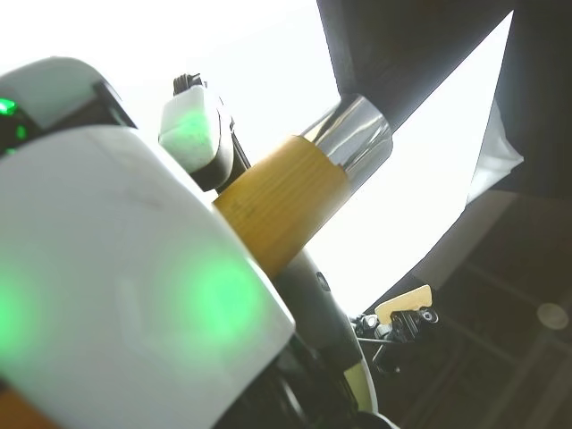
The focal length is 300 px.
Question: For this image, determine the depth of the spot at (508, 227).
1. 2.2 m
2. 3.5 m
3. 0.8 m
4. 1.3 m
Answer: 1. 2.2 m

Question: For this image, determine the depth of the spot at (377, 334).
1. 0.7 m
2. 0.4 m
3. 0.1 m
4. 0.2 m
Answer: 2. 0.4 m

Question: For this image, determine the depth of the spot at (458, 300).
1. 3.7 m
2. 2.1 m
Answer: 2. 2.1 m

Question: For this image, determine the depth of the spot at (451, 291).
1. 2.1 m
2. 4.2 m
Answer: 1. 2.1 m

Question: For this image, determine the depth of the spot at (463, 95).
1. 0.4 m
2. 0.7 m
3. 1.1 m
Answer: 1. 0.4 m

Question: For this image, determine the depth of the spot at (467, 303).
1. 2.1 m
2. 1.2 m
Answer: 1. 2.1 m

